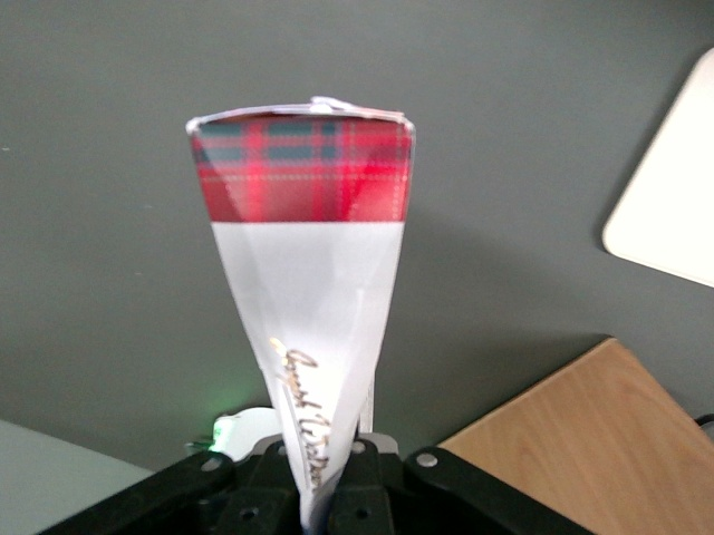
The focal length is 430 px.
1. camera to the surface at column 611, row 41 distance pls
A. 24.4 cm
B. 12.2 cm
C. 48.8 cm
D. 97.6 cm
C
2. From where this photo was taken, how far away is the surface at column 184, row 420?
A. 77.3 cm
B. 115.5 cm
A
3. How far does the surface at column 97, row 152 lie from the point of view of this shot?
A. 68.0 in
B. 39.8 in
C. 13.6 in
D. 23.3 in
D
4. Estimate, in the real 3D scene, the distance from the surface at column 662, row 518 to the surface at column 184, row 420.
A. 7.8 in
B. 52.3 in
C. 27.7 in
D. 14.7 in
C
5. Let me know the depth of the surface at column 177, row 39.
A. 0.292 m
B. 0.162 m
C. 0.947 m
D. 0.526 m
D
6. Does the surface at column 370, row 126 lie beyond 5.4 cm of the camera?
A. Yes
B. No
A
